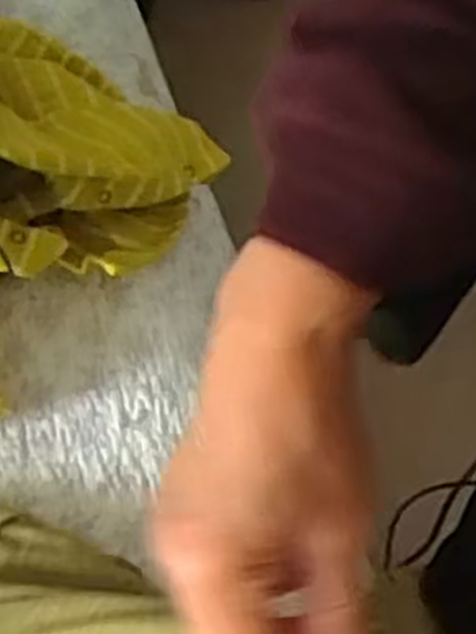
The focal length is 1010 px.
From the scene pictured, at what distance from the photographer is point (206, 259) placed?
29.46 inches

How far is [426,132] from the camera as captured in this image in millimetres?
323

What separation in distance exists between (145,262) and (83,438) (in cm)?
12.7

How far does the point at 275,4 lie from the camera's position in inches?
63.77

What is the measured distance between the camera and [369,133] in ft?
1.065

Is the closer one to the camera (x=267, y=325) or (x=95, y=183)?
(x=267, y=325)

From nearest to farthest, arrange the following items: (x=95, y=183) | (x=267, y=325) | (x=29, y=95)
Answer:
(x=267, y=325)
(x=95, y=183)
(x=29, y=95)

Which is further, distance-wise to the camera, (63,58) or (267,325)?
(63,58)

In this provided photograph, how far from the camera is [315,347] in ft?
1.065

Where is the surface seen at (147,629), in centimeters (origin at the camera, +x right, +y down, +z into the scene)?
(-4.5, 15.5, 49.9)

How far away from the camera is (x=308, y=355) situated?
324 millimetres

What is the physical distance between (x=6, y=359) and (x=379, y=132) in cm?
42.9

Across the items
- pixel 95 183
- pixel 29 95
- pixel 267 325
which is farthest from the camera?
pixel 29 95

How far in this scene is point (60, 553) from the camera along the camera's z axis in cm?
60.5

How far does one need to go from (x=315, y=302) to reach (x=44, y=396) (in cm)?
39.8

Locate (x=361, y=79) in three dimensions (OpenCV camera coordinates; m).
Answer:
(0.040, -0.077, 0.323)

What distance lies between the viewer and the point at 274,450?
1.052 ft

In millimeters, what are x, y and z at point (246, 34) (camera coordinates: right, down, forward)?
(14, -454, 1619)

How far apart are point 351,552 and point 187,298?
40.8cm

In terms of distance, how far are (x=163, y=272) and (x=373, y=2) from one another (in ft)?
1.404

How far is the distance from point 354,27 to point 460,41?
0.034 m

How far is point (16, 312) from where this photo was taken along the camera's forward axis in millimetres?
710
